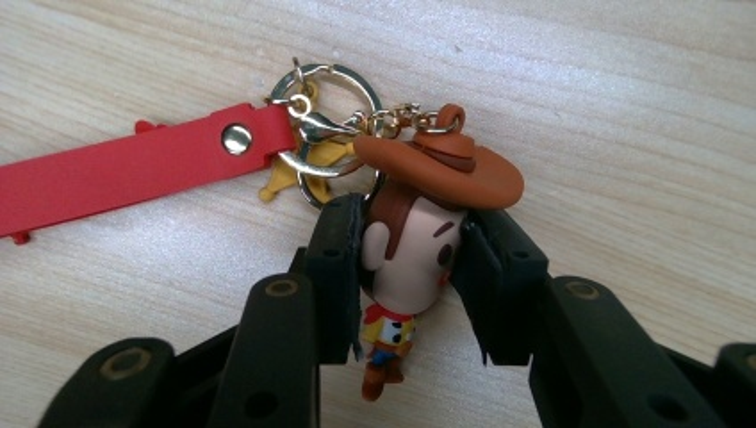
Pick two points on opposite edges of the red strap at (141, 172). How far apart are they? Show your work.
Actual size ≈ 1.5 cm
Edge pixels: (131, 137), (150, 198)
Size in pixels = √((150 − 131)² + (198 − 137)²) = 64 px
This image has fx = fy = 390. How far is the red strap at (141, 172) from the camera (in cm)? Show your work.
Distance = focal length × actual size / size in pixels = 390 × 1.5 / 64 = 9.1 cm
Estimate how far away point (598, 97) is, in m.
0.108
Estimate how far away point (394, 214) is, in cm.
8.2
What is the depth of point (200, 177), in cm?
9.6
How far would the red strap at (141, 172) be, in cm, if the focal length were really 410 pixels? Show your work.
Distance = focal length × actual size / size in pixels = 410 × 1.5 / 64 = 9.6 cm
